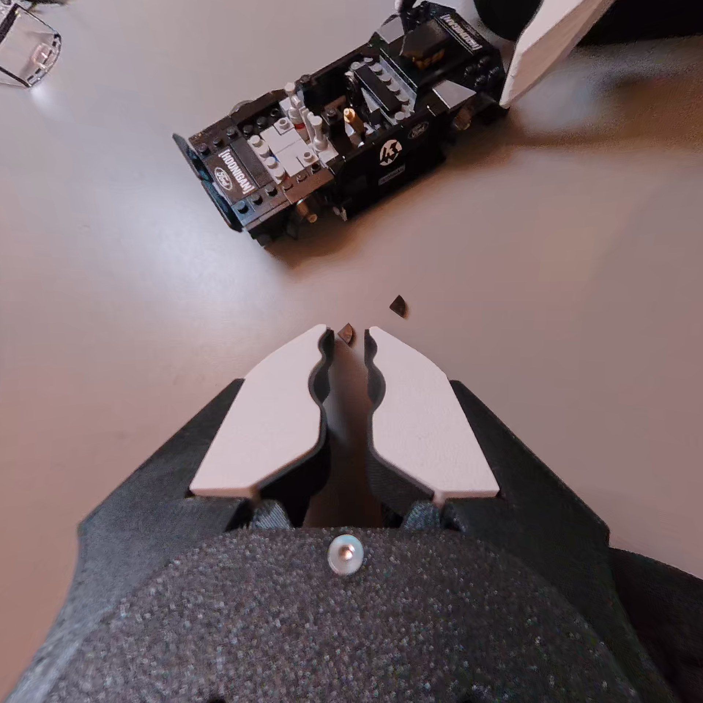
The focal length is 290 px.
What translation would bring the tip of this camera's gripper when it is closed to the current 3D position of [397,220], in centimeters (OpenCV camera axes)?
(2.6, -6.2, 1.8)

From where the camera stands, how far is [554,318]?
0.470ft

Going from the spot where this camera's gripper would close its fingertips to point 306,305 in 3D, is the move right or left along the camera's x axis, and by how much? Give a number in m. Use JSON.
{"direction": "left", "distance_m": 0.022}

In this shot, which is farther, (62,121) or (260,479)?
(62,121)

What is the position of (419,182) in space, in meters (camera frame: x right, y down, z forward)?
(0.038, -0.094, 0.165)

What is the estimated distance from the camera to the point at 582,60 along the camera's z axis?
6.85 inches

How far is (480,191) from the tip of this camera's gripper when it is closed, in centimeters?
10.7

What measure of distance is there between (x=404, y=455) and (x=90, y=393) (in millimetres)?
168

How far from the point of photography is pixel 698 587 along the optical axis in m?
0.109

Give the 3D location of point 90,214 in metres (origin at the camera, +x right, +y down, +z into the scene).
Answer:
(-0.156, -0.082, 0.176)

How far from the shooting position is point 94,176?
18.2 cm

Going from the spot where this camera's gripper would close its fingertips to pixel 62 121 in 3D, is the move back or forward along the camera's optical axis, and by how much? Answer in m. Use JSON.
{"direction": "forward", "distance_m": 0.050}

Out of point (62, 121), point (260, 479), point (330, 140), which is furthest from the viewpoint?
point (62, 121)

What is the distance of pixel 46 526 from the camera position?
5.48 inches

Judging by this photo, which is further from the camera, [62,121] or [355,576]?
[62,121]

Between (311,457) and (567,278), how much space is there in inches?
6.04

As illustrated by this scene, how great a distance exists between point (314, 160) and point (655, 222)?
17.4cm

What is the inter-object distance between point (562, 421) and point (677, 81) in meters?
0.206

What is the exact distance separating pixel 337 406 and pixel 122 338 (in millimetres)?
121

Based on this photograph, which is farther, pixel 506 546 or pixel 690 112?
pixel 690 112

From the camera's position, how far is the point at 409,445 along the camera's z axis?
73 millimetres

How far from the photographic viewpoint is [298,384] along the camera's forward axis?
0.301 ft

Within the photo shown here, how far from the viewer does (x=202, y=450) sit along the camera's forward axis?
7.1 cm

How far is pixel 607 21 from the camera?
16.7 cm

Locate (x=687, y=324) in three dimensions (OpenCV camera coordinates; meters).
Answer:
(0.157, -0.013, 0.138)

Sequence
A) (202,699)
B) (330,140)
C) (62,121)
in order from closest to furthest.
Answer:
(202,699)
(330,140)
(62,121)

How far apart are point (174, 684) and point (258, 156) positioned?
175 millimetres
